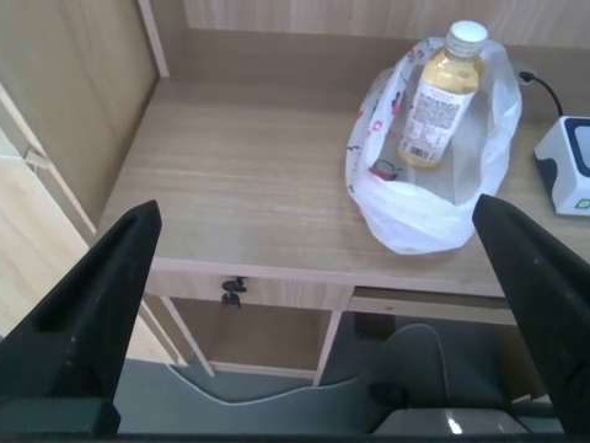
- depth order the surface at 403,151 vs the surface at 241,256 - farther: surface at 403,151
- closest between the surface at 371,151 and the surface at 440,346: surface at 371,151
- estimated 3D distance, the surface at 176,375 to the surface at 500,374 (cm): 83.6
